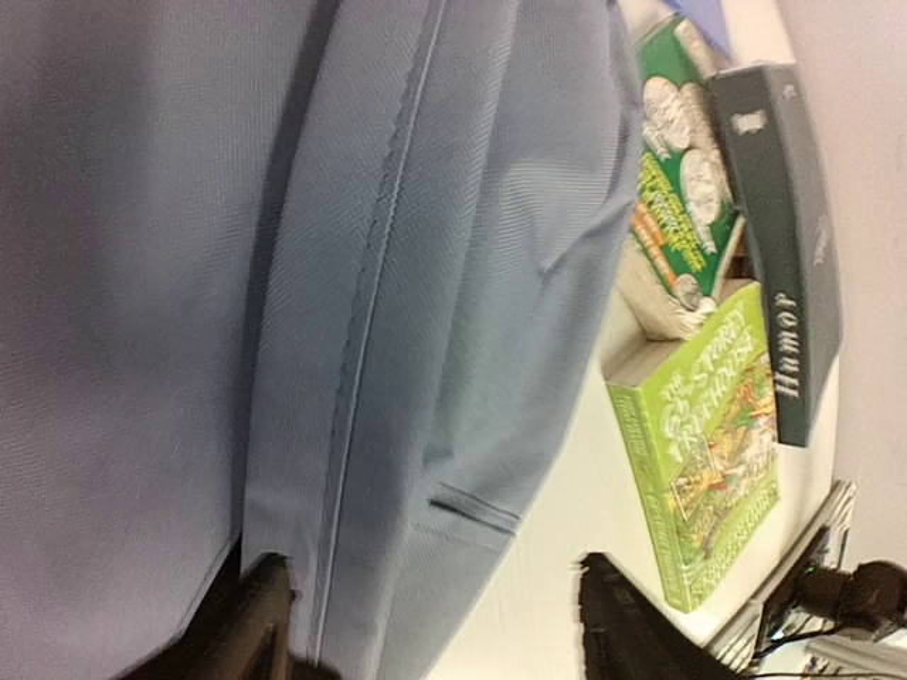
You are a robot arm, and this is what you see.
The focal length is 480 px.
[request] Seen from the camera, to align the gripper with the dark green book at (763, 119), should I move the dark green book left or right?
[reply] left
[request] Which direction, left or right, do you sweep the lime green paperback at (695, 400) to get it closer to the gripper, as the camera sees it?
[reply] left
